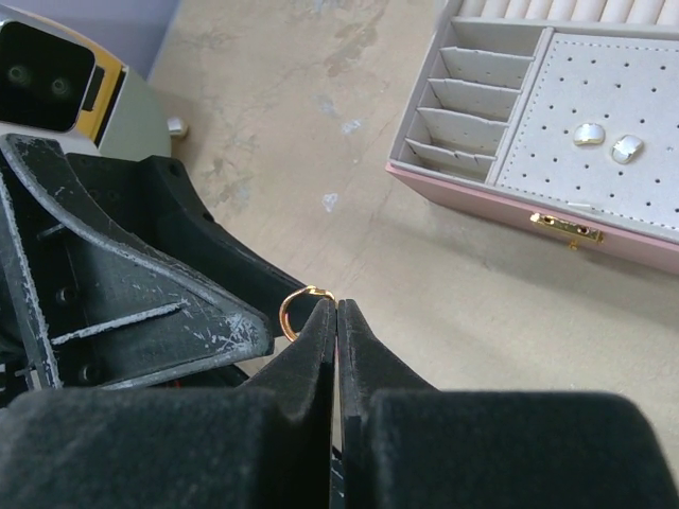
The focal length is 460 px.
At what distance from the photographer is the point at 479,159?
26.7 centimetres

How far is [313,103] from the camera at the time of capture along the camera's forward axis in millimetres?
440

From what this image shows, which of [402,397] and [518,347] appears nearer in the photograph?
[402,397]

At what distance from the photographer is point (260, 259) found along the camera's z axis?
0.671ft

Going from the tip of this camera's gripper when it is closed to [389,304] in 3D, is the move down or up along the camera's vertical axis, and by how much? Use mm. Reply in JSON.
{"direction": "down", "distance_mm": 22}

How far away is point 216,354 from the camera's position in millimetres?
153

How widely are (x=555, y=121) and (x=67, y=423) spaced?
27.1 centimetres

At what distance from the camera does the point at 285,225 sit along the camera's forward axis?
0.435m

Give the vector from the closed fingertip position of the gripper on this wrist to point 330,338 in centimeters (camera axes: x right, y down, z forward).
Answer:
(-0.1, 0.2, -4.1)

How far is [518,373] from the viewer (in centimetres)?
30.9

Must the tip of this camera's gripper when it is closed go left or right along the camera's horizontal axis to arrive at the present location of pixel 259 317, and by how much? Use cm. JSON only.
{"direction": "left", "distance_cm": 2.5}

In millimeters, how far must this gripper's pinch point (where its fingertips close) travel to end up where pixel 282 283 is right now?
50

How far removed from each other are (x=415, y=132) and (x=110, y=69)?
0.318m

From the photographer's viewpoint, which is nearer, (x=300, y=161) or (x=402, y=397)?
(x=402, y=397)

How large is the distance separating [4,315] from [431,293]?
264mm

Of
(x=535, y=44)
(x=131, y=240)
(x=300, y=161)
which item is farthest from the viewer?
(x=300, y=161)

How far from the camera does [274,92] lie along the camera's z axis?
46.9 centimetres

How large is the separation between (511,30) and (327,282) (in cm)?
23.2

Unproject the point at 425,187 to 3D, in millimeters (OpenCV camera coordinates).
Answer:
(57, -44, 302)

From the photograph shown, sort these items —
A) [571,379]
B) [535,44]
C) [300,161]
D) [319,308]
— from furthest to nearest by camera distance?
[300,161] → [571,379] → [535,44] → [319,308]

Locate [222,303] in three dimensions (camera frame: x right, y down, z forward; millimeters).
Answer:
(-39, 16, 152)

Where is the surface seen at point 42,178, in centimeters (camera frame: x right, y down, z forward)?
(-10.6, -2.7, 16.4)

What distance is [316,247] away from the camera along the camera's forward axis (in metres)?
0.413

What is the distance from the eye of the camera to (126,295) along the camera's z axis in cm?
16.4

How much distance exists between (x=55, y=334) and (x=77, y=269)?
0.025 m

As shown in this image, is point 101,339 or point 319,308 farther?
point 101,339

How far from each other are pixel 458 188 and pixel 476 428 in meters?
0.251
